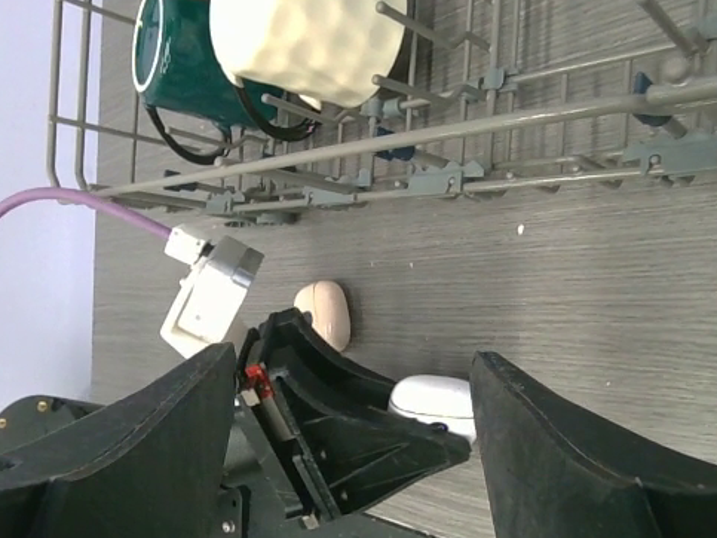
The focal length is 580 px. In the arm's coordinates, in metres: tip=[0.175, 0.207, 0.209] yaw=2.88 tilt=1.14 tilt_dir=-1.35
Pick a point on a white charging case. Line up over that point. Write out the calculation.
White charging case: at (426, 399)
Spot straight below the gripper: (632, 356)
Error right in the image ≈ -0.094 m
Error up in the image ≈ -0.025 m
Image right, in the arm's axes = (cos(yaw), sin(yaw)) = (cos(2.88), sin(2.88)) = (-0.966, 0.259)
Image up, in the arm's axes = (-sin(yaw), cos(yaw)) = (-0.259, -0.966)
Move = error right · image right + error up · image up = -0.094 · (-0.966, 0.259) + (-0.025) · (-0.259, -0.966) = (0.097, 0.000) m
New position = tip + move = (0.175, 0.207) + (0.097, 0.000) = (0.272, 0.207) m
Distance to move = √(0.097² + 0.000²) = 0.097 m
Lined up before the move (within 0.02 m)? 0.097 ≥ 0.02, so no
